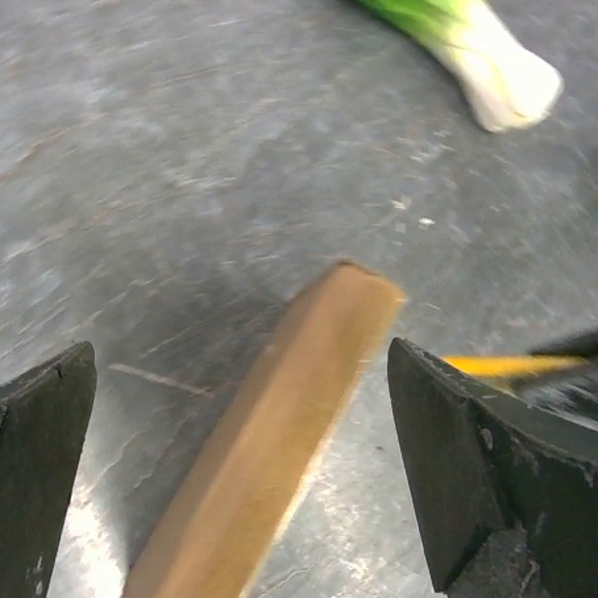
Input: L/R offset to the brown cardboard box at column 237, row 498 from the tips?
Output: Left by 2 mm.
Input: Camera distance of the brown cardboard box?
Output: 210 mm.
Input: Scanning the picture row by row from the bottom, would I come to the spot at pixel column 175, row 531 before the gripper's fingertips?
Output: Yes.
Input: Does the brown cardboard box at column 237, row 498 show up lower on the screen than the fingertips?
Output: Yes.
